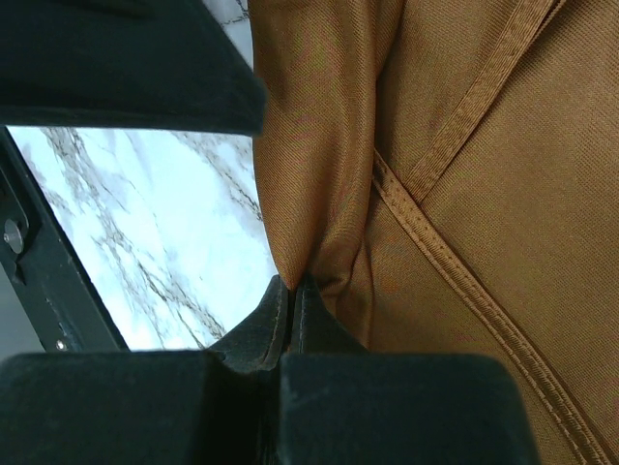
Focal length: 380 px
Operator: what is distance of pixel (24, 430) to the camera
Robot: 1.2 inches
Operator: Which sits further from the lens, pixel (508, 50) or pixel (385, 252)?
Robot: pixel (385, 252)
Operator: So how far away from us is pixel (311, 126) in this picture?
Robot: 4.5 inches
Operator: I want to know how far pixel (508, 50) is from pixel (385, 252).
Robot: 2.8 inches
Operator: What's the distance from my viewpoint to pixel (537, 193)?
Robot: 4.2 inches
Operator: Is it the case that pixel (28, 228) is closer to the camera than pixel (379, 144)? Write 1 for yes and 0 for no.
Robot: 0
